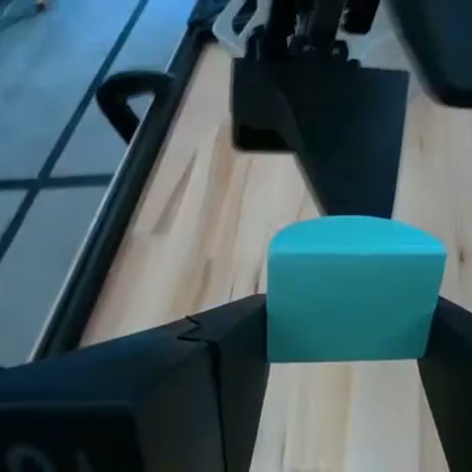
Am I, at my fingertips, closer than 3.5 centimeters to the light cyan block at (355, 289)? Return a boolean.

true

